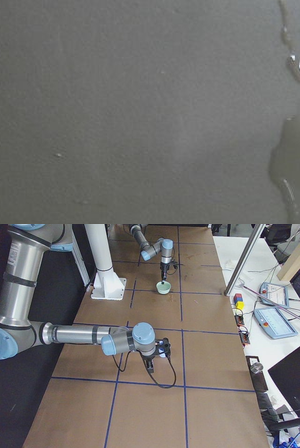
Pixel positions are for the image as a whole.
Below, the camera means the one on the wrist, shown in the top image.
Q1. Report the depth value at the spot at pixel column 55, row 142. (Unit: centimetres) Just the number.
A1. 16.5

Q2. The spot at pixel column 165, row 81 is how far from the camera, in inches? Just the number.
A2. 6.7

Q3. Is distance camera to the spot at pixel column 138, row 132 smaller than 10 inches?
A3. Yep.

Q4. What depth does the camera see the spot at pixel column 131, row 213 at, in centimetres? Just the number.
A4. 16.9

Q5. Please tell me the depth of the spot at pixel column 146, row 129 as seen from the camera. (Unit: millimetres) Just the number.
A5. 170

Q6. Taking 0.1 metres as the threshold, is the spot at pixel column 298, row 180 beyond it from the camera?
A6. Yep.

